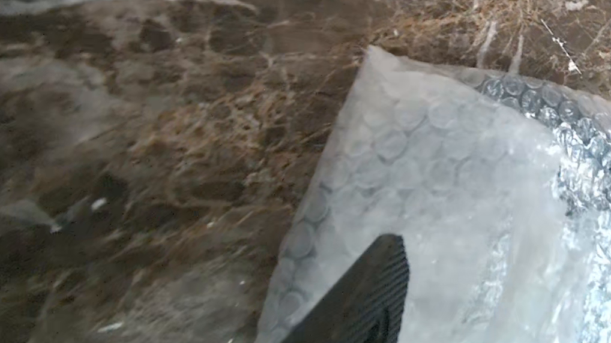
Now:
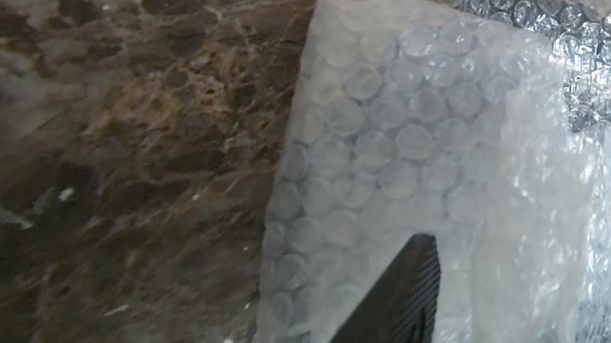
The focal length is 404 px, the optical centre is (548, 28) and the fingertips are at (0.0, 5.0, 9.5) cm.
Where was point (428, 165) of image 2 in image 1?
[429, 228]
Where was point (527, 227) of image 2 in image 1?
[507, 297]
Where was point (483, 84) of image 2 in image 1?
[490, 160]
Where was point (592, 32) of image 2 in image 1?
[583, 127]
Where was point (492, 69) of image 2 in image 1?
[501, 149]
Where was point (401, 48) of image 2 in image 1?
[428, 118]
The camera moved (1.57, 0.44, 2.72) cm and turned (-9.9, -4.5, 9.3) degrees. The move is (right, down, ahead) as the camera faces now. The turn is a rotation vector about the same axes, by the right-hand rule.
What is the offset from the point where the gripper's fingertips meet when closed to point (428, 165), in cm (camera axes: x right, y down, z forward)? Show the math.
In image 1: (429, 228)
Lens distortion: small
Corrected for the turn = (429, 228) rotated by (9.9, 4.5, -9.3) degrees = (495, 157)
Shift in x = 495 - 428 = 67 px
Pixels from centre = 495 - 548 = -53 px
Depth = (focal length * move right - pixels from centre * move ahead) / shift = (404 * 1.57 - (-53) * 2.72) / 67 = (634.28 - (-144.16)) / 67 = 778.44 / 67 = 11.6 cm
Right of the camera ≈ -3.5 cm
Down from the camera ≈ 3.7 cm
From the fingertips = (right, down, depth) - fingertips = (-3.5, 3.7, 11.6) - (0.0, 5.0, 9.5) = (-3.5, -1.3, 2.1) cm
Between the fingers? no
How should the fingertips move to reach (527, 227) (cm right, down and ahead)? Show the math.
In image 1: (507, 297)
Lens distortion: small
Corrected for the turn = (507, 297) rotated by (9.9, 4.5, -9.3) degrees = (576, 206)
Shift in x = 576 - 527 = 49 px
Pixels from centre = 576 - 548 = 28 px
Depth = (focal length * move right - pixels from centre * move ahead) / shift = (404 * 1.57 - 28 * 2.72) / 49 = (634.28 - 76.16) / 49 = 558.12 / 49 = 11.4 cm
Right of the camera ≈ -0.6 cm
Down from the camera ≈ 5.3 cm
From the fingertips = (right, down, depth) - fingertips = (-0.6, 5.3, 11.4) - (0.0, 5.0, 9.5) = (-0.6, 0.3, 1.9) cm
Between the fingers? no
